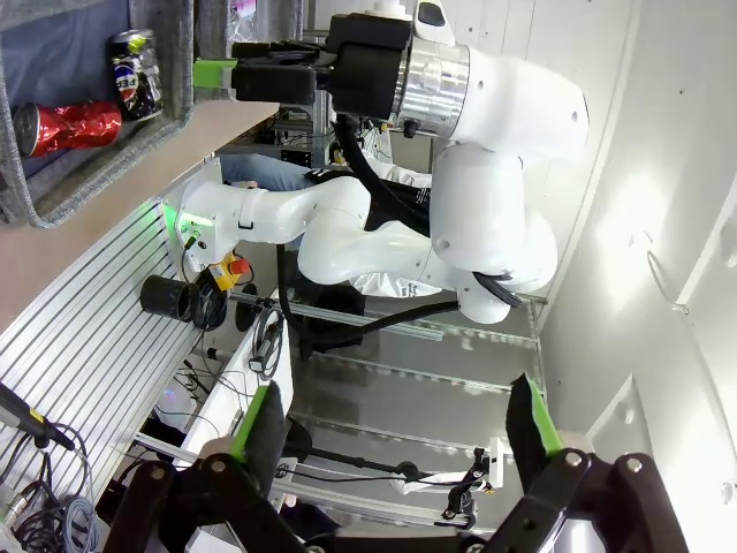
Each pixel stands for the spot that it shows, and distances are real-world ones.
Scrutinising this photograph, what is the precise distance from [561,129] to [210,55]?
0.476m

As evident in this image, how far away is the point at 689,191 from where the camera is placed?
180.8cm

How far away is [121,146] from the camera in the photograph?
0.417m

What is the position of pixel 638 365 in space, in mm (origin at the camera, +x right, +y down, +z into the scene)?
(1584, 491, 2077)

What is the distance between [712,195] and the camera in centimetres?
158.1

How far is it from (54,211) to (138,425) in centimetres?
66.2

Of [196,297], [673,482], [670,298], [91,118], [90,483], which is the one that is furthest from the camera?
[670,298]

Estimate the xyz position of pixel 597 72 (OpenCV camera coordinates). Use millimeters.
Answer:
(1850, -1712, 2745)

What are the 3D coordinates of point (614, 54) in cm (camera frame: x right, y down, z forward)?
(198.9, -185.1, 262.5)

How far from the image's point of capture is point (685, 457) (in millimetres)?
1390

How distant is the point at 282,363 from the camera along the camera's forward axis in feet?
4.489

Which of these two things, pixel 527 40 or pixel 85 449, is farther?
pixel 527 40

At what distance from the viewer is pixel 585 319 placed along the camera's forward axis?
2.999m

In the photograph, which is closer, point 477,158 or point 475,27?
point 477,158

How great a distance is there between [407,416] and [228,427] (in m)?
2.376

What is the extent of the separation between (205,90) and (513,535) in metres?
0.641

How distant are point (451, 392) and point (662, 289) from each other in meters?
1.874

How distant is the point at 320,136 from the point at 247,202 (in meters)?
1.009

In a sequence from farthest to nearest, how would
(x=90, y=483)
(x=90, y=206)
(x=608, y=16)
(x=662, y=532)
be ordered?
(x=608, y=16) → (x=90, y=483) → (x=90, y=206) → (x=662, y=532)

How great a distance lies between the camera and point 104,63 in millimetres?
366

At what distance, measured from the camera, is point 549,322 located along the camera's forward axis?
3.776 meters

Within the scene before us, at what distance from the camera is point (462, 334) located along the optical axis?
366.1cm

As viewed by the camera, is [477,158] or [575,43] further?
[575,43]
